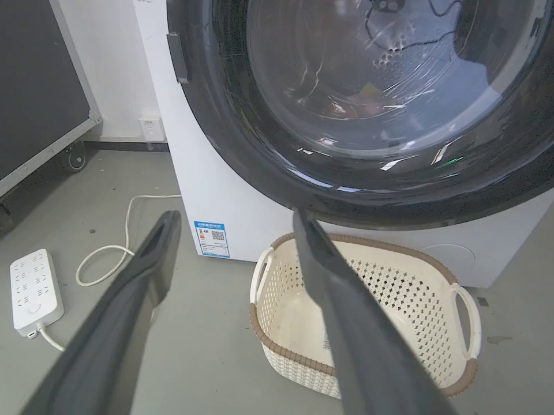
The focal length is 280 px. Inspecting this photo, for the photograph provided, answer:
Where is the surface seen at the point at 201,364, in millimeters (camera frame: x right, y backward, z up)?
(-139, -509, -290)

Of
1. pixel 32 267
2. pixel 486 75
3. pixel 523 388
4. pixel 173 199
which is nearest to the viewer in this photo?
pixel 486 75

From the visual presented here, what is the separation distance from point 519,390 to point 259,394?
1.395 ft

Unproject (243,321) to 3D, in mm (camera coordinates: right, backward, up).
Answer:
(-67, -573, -233)

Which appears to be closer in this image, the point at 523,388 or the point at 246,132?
the point at 246,132

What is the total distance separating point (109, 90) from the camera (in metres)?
1.021

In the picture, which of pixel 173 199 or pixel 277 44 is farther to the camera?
pixel 173 199

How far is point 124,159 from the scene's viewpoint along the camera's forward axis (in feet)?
3.716

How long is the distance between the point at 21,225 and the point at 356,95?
1.060 meters

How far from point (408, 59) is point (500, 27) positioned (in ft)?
0.316

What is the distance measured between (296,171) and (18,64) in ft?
3.007

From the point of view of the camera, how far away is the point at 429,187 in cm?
42.0

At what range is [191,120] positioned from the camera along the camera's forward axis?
442 millimetres

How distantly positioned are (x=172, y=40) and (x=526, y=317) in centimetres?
79.1

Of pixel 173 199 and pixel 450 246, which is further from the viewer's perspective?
pixel 173 199

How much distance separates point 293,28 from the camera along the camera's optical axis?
37.4 cm

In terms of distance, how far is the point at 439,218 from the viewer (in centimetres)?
42.0

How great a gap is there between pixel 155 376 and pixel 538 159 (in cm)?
66.5

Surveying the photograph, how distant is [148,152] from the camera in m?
1.172

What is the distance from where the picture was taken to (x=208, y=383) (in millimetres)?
485

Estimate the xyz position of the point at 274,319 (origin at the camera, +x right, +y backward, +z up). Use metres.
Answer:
(-0.005, -0.559, -0.220)

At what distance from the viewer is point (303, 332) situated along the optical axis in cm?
55.5

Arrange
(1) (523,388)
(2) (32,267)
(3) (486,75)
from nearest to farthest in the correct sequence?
(3) (486,75) < (1) (523,388) < (2) (32,267)
